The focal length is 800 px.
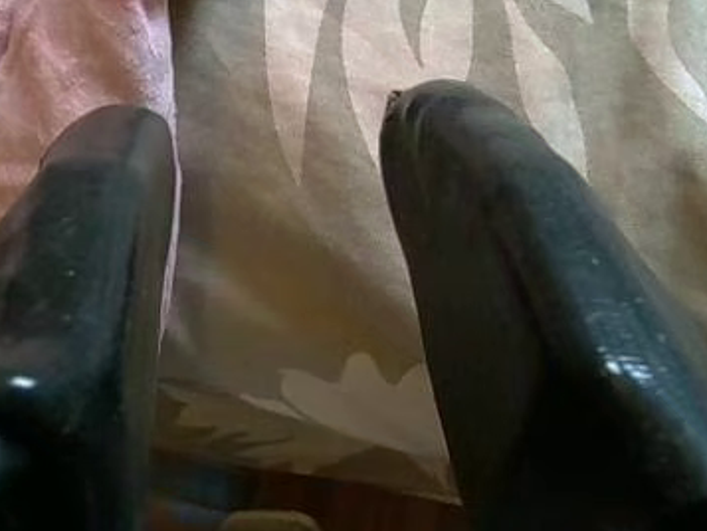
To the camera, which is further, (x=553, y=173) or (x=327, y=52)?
(x=327, y=52)

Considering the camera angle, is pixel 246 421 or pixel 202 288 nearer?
pixel 202 288

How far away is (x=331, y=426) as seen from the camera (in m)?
0.198

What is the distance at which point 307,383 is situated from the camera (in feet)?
0.604

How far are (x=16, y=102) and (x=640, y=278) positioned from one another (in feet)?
0.372

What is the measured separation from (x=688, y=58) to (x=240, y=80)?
92 mm

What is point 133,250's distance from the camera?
0.067 metres

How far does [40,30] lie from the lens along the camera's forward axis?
0.441ft

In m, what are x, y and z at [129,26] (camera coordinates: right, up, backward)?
(-0.041, 0.043, -0.137)

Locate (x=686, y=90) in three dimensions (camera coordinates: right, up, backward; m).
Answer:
(0.067, 0.036, -0.165)

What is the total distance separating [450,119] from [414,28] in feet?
0.261

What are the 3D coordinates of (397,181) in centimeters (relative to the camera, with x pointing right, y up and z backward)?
(0.7, 1.4, -13.2)

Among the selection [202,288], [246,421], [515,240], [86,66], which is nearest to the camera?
[515,240]

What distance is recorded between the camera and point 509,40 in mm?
163

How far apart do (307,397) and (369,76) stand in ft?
0.250

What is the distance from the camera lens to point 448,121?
8.8 cm

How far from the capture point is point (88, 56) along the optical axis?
13.6 centimetres

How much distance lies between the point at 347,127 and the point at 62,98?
0.056 metres

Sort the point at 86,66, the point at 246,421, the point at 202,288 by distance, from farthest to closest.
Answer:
the point at 246,421
the point at 202,288
the point at 86,66

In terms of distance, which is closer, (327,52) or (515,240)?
(515,240)

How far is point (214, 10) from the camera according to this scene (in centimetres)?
15.4

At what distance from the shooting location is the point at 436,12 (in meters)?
0.162

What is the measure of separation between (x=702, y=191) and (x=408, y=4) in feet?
0.228
